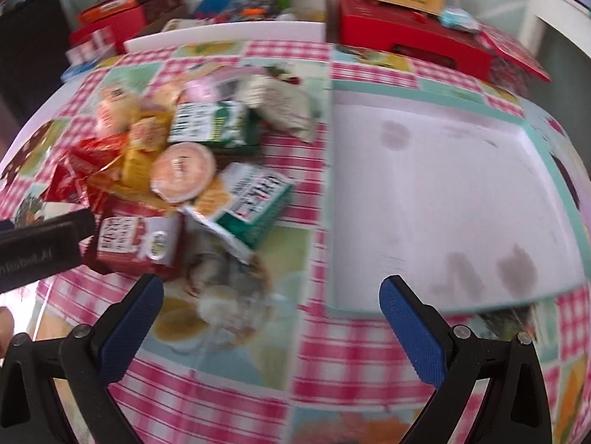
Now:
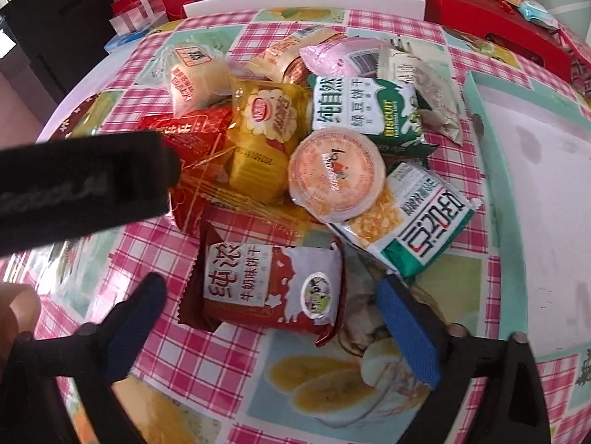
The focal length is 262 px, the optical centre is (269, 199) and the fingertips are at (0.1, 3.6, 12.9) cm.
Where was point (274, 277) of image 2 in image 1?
[135, 235]
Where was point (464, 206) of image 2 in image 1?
[285, 183]
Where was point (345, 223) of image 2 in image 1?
[189, 204]
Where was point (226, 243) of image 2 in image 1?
[114, 217]
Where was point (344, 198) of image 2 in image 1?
[184, 186]
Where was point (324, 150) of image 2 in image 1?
[173, 156]
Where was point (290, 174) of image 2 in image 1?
[152, 173]
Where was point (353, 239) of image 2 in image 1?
[194, 214]
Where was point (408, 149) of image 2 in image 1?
[238, 150]
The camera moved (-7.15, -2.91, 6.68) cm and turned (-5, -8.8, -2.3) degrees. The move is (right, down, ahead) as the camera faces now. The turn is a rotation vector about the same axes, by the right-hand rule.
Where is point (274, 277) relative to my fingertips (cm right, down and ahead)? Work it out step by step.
Match in image 1: (135, 235)
Lens distortion: too large to triangulate
Depth ≈ 11.7 cm
Right of the camera = (x − centre x) × depth / focal length = (274 − 269) × 11.7 / 262 = 0.2 cm
Down from the camera = (y − centre y) × depth / focal length = (277 − 199) × 11.7 / 262 = 3.5 cm
From the fingertips = (right, down, depth) − fingertips = (0.2, 3.5, 11.7) − (0.1, 3.6, 12.9) = (0.1, -0.1, -1.2) cm
Between the fingers? yes
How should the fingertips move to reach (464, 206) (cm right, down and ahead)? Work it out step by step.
Match in image 1: (285, 183)
Lens distortion: too large to triangulate
Depth ≈ 11.2 cm
Right of the camera ≈ 10.5 cm
Down from the camera ≈ 0.4 cm
From the fingertips = (right, down, depth) − fingertips = (10.5, 0.4, 11.2) − (0.1, 3.6, 12.9) = (10.4, -3.2, -1.7) cm
Between the fingers? no
